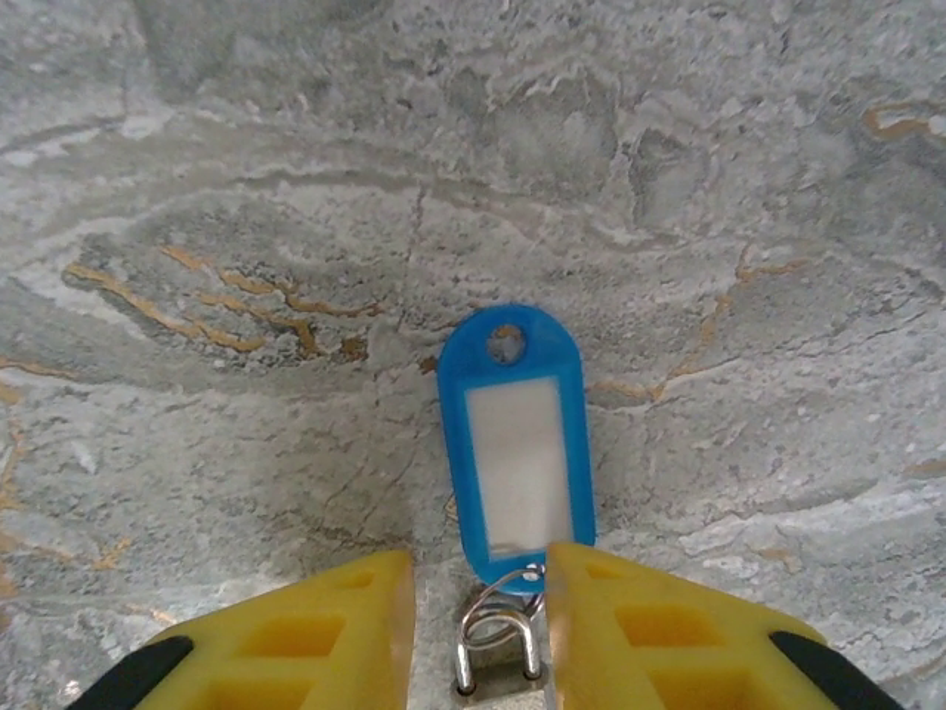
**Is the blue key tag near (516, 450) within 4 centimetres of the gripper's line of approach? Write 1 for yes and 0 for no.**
1

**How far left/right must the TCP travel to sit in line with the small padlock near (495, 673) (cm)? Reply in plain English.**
The left/right gap between the gripper fingers and the small padlock near (495, 673) measures 0.3 centimetres to the right.

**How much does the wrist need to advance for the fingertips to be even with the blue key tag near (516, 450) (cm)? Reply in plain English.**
Counting only the direction the gripper points, the blue key tag near (516, 450) is ahead of the jaw tips by 0.9 centimetres.

